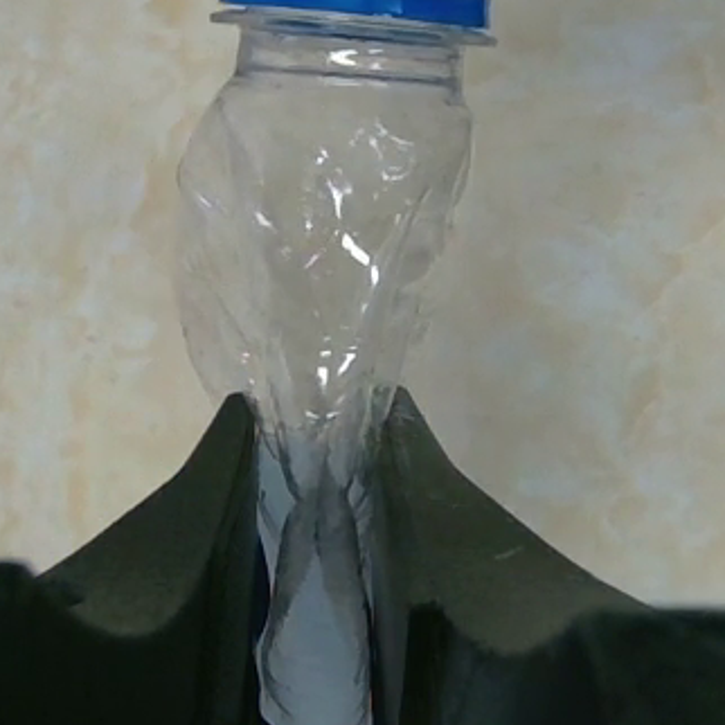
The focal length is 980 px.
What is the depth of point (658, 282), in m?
0.300
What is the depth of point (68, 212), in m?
0.390
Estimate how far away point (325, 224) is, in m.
0.115
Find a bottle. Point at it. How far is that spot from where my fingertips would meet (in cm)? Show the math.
Where the fingertips would meet: pixel (321, 413), depth ≈ 14.9 cm
Bottle: pixel (329, 149), depth ≈ 11.3 cm
Forward = object depth - fingertip depth = 11.3 - 14.9 = -3.6 cm
Right of the fingertips ≈ 0.1 cm
Down from the fingertips ≈ -3.5 cm
Distance = √(forward² + right² + down²) = √((-3.6)² + 0.1² + (-3.5)²) = 5.0 cm
